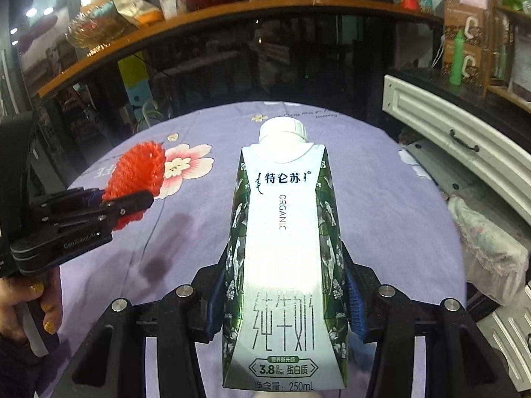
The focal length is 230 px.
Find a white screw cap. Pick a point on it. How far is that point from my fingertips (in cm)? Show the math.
Where the fingertips would meet: pixel (287, 251), depth: about 12.9 cm
White screw cap: pixel (282, 128), depth: about 12.2 cm
Forward = object depth - fingertip depth = 12.2 - 12.9 = -0.7 cm
Right of the fingertips: about -0.3 cm
Down from the fingertips: about -6.9 cm
Total distance = sqrt(forward^2 + right^2 + down^2) = sqrt((-0.7)^2 + (-0.3)^2 + (-6.9)^2) = 6.9 cm
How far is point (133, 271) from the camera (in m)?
0.224
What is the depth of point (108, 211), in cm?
13.9
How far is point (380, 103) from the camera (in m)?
1.305
